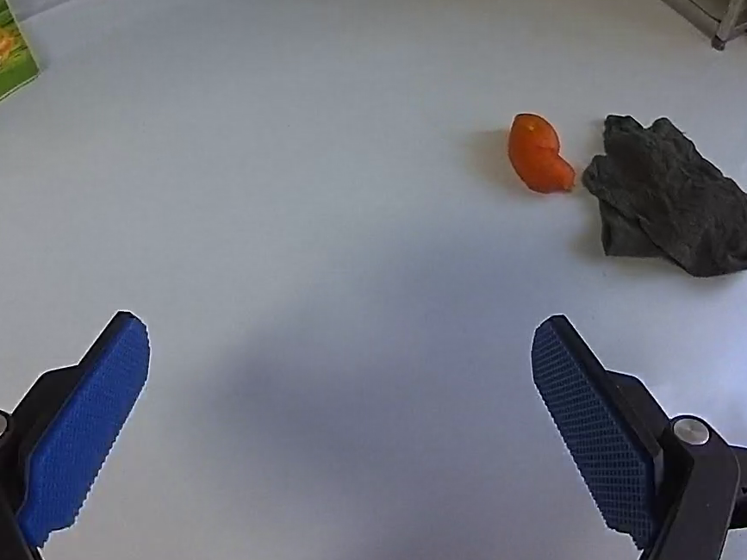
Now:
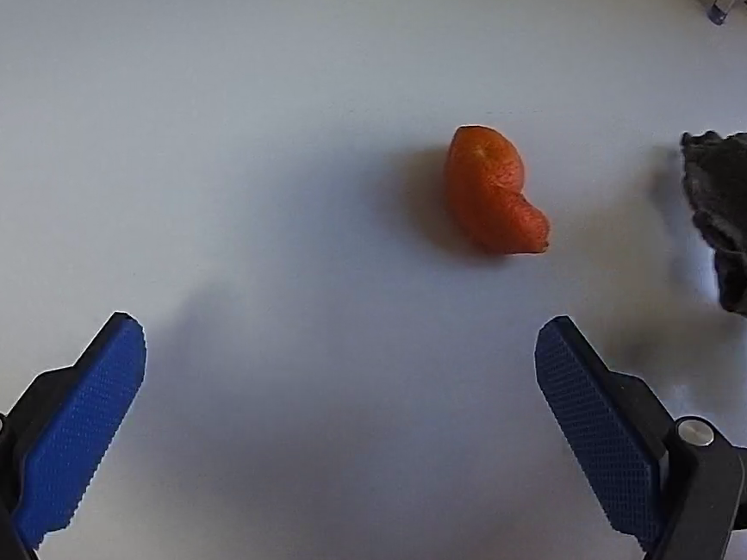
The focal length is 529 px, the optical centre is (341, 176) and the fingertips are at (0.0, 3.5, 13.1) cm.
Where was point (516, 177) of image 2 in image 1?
[553, 144]
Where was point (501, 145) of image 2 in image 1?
[544, 125]
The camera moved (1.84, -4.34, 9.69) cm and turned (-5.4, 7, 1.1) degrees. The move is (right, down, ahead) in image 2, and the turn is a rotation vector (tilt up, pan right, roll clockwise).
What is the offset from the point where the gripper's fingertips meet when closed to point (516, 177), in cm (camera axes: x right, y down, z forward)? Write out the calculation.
Same point in image 1: (553, 144)
Lens distortion: small
Without the rotation = (553, 144) rotated by (5.4, -7, -1.1) degrees = (482, 92)
Shift in y = 92 - 177 = -85 px
Pixels from centre = 92 - 176 = -84 px
Depth = (focal length · move down - pixels from centre · move ahead) / shift = (529 · (-4.34) - (-84) · 9.69) / (-85) = (-2295.86 - (-813.96)) / (-85) = -1481.9 / (-85) = 17.4 cm
Right of the camera ≈ 6.0 cm
Down from the camera ≈ 0.1 cm
Offset = (right, down, depth) - fingertips = (6.0, 0.1, 17.4) - (0.0, 3.5, 13.1) = (6.0, -3.4, 4.3) cm
Is that point where the fingertips would close? no
